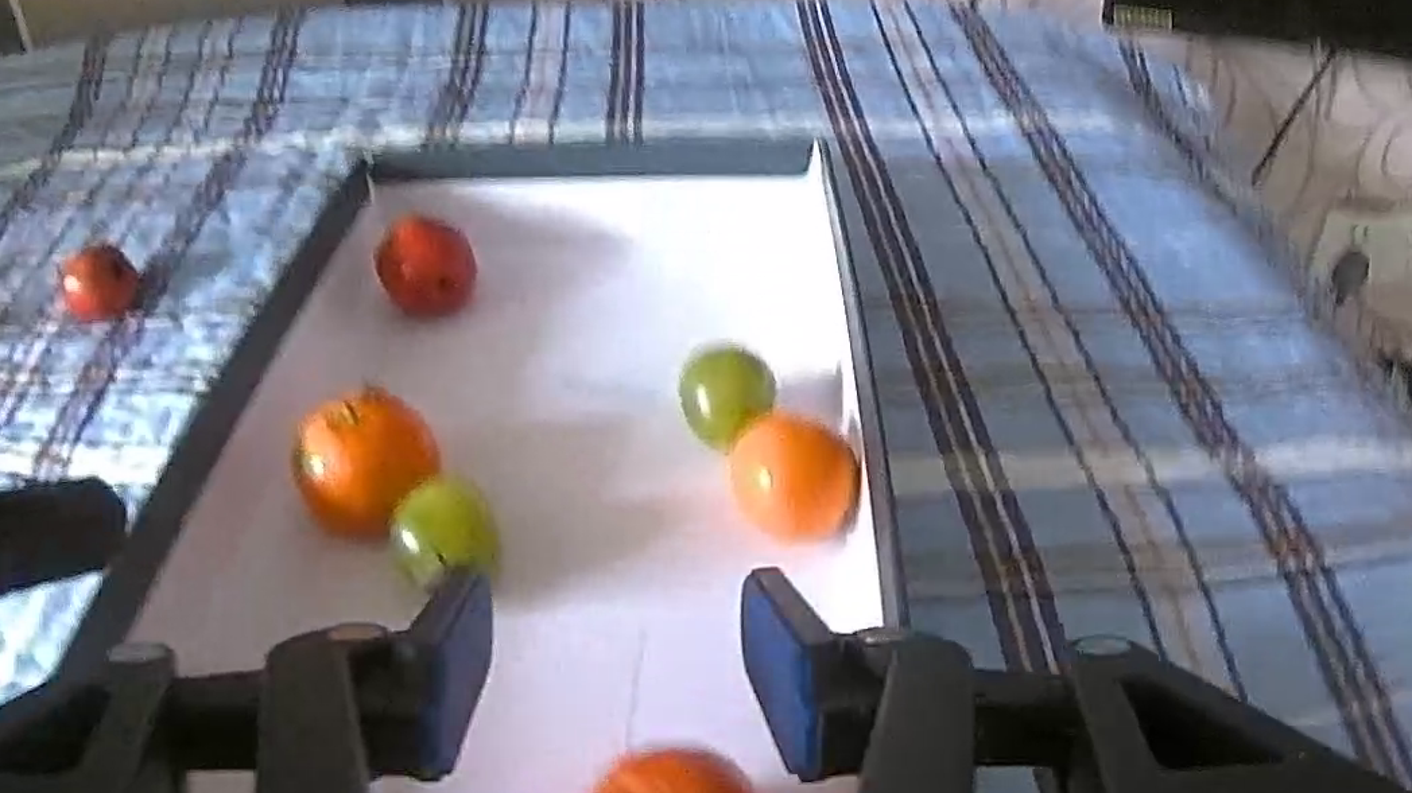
Sweeping your eyes across from the left edge, would the red fruit near column 427, row 264 be seen after or before the midpoint? Answer: Before
Is the red fruit near column 427, row 264 lost if only the right half of the frame is kept? Answer: Yes
